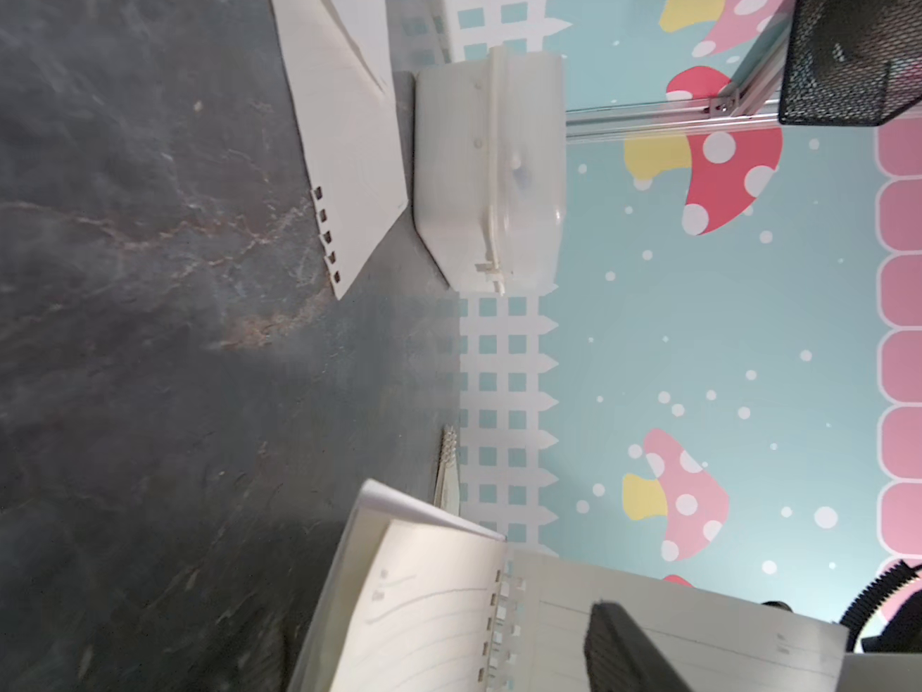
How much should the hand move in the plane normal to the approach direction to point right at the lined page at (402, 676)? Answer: left 0.007 m, then down 0.038 m
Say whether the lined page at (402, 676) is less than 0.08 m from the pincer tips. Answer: yes
